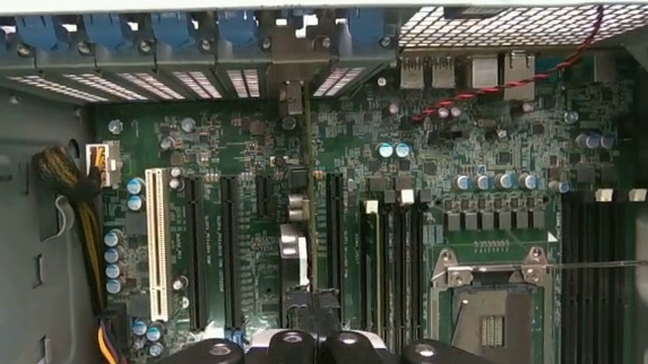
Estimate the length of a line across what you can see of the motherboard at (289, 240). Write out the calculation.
Actual span ≈ 31.4 cm
Endpoints: (105, 245), (629, 232)
Apparent span = √((629 − 105)² + (245 − 232)²) = 524 px
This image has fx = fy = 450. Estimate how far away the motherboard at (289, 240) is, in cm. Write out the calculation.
Distance = focal length × actual span ÷ apparent span = 450 × 31.4 ÷ 524 = 27.0 cm
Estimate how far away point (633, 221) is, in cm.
27.0
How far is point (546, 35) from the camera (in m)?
0.21
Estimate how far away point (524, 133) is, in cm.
26.6
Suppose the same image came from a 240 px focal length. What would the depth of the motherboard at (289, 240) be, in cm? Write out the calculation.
Distance = focal length × actual span ÷ apparent span = 240 × 31.4 ÷ 524 = 14.4 cm
